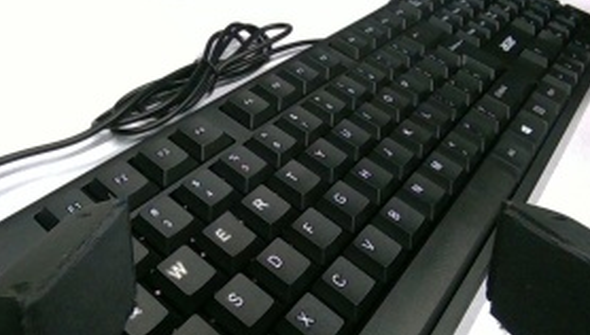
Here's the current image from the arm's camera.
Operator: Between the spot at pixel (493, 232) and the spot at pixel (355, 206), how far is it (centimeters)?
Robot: 5.8 cm.
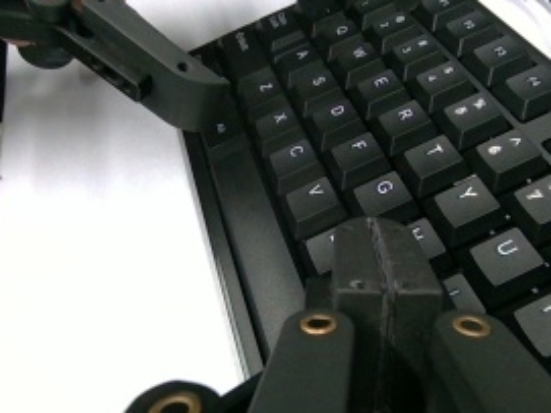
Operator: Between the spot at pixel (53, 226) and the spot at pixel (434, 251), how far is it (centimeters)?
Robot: 15.1 cm.
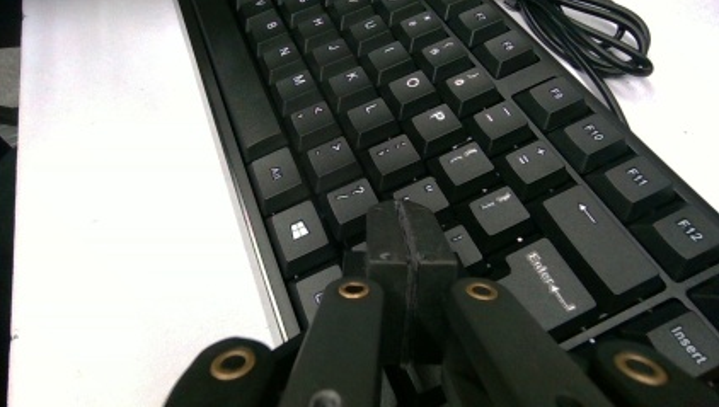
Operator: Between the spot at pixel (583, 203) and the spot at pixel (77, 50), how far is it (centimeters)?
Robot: 25.2 cm.
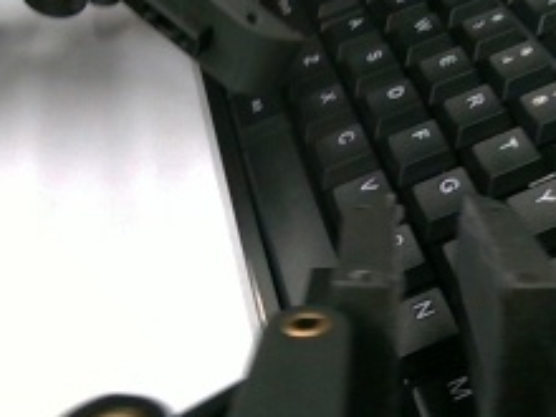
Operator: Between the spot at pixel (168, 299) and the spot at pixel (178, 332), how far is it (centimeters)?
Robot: 1.1 cm.
